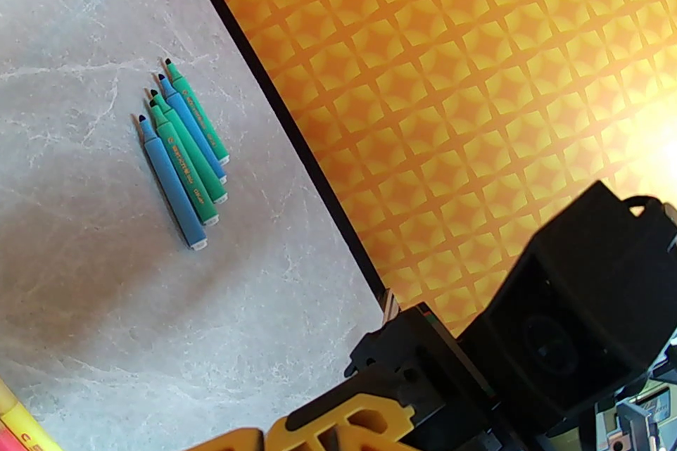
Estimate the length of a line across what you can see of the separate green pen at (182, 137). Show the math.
Actual size ≈ 12.1 cm
Edge pixels: (152, 90), (223, 201)
Size in the image = √((223 - 152)² + (201 - 90)²) = 132 px
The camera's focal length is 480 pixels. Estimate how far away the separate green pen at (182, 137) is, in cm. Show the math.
Depth = focal length × actual size / size in the image = 480 × 12.1 / 132 = 44.0 cm
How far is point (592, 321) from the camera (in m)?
0.080
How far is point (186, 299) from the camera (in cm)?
35.2
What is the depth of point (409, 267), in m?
0.780
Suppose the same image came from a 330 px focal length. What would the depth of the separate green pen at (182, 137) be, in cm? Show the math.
Depth = focal length × actual size / size in the image = 330 × 12.1 / 132 = 30.2 cm
